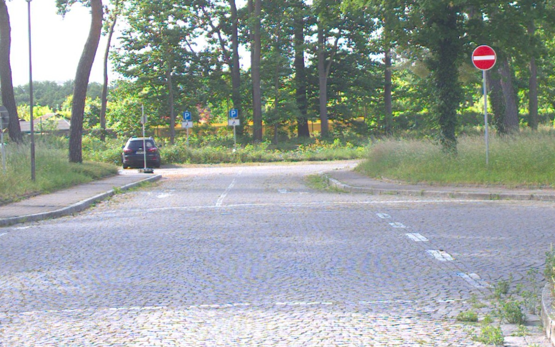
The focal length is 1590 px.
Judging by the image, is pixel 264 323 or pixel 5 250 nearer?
pixel 264 323

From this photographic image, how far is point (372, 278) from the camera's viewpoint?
15.8 meters

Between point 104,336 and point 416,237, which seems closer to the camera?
point 104,336

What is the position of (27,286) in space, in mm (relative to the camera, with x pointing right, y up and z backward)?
(-2532, -1132, -16148)

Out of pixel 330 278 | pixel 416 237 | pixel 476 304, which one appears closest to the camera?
pixel 476 304

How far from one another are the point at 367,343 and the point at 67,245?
1085 centimetres

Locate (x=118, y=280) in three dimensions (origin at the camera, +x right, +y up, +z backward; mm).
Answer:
(-1626, -1081, -16314)

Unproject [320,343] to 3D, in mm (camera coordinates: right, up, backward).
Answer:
(302, -1188, -11197)

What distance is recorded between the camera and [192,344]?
11265 mm

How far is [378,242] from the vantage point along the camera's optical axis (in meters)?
20.6

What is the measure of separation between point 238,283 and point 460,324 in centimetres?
375

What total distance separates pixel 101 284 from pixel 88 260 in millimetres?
3151

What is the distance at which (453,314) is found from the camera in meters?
13.0

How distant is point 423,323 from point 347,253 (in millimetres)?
6624

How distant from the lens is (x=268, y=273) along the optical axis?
16.6 meters

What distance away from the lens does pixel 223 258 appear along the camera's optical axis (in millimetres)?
18531

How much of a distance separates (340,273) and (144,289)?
90.7 inches

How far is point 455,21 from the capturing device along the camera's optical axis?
142 feet

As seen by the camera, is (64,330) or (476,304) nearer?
(64,330)

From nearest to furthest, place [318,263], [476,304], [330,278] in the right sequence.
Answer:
[476,304] → [330,278] → [318,263]

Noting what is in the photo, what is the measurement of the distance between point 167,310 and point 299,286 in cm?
203

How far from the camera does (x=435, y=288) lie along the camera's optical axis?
14893 millimetres

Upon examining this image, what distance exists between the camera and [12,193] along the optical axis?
36.1 metres
